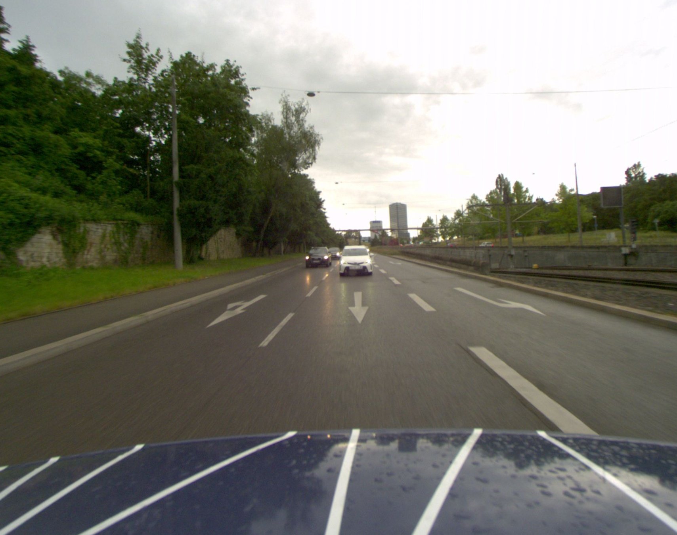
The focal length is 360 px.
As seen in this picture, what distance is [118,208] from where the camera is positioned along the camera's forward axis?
761 inches

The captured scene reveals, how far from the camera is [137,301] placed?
11.6 metres

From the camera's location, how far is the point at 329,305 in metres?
10.2

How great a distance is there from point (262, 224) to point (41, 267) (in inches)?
1035

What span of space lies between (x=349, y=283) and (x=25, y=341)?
10.8 meters

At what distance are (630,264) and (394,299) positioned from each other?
89.4ft

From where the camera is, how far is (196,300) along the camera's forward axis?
37.9ft

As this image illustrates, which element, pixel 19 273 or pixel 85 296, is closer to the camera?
pixel 85 296

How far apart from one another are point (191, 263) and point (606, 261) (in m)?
33.5

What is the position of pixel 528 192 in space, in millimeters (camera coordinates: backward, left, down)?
(-71781, -39404, -15482)

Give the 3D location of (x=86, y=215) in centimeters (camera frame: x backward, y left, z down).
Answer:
(-1697, 1142, -242)

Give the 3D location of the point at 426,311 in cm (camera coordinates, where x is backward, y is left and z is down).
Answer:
(-879, -217, 106)

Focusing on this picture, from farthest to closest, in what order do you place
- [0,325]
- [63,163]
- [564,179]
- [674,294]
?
[564,179]
[63,163]
[674,294]
[0,325]

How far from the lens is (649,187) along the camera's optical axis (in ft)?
234

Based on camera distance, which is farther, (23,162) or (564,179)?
(564,179)

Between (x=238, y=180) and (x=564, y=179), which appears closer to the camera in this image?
(x=238, y=180)

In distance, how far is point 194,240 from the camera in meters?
22.2

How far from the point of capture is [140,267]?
21.0 meters

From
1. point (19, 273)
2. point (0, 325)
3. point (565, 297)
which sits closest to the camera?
point (0, 325)

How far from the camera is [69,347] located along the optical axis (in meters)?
6.41

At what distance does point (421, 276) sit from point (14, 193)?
16.8 m

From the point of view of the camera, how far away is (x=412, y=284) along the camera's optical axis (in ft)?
47.0

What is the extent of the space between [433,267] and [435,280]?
7546mm
